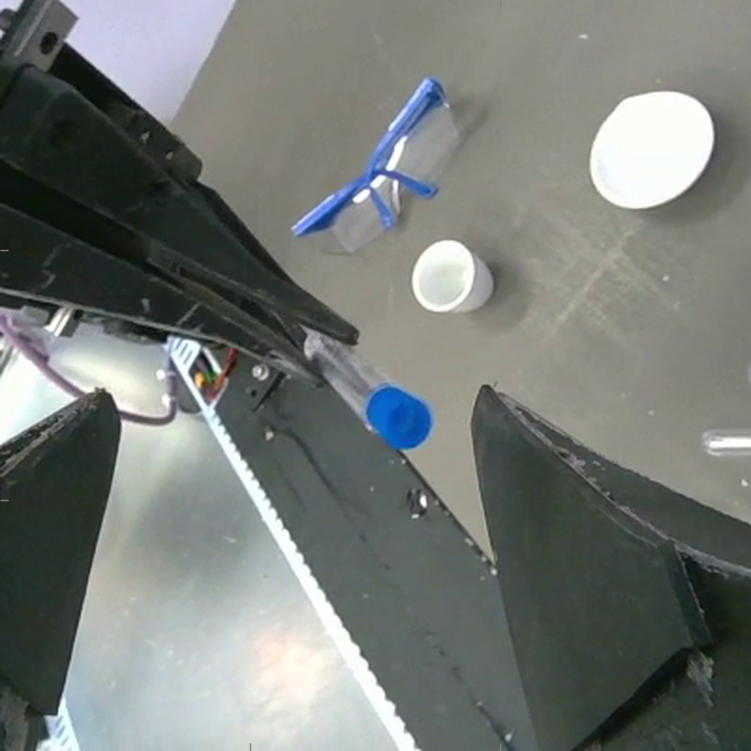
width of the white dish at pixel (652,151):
6cm.
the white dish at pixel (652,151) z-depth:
40cm.
